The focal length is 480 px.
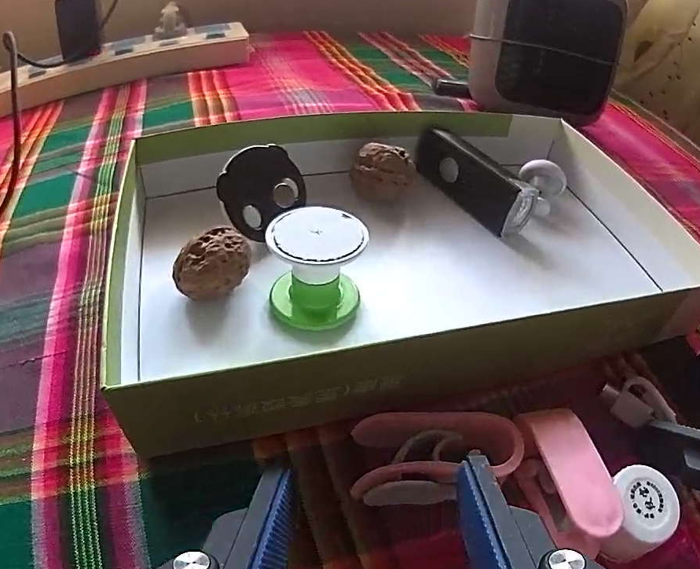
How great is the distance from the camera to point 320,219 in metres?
0.168

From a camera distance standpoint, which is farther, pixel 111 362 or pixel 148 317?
pixel 148 317

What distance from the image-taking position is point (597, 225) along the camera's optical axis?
24.6cm

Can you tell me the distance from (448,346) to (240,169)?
11.6 centimetres

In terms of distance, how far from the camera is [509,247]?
220 millimetres

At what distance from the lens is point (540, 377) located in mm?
167

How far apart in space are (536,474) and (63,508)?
0.145 meters

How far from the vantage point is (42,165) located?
0.862 feet

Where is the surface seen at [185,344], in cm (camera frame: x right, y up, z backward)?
(-5.8, -2.0, -16.3)

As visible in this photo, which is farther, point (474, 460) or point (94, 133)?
point (94, 133)

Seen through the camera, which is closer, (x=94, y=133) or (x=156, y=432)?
(x=156, y=432)

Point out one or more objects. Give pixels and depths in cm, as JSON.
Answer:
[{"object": "white cap", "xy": [647, 508], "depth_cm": 11.1}, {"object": "grey heater", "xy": [545, 37], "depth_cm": 30.0}, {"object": "black light", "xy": [478, 182], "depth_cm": 22.5}, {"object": "green-sided box", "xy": [376, 390], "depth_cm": 13.9}, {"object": "black disc", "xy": [262, 186], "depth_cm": 20.1}, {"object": "pink strap", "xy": [438, 424], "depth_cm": 13.8}]

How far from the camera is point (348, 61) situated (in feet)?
1.387

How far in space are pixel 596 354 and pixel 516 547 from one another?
0.385 ft

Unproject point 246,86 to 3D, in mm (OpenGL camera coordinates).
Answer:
(-82, 158, -355)

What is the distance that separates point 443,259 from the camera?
0.685 ft

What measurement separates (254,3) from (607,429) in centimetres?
56.9

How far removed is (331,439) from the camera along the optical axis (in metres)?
0.144
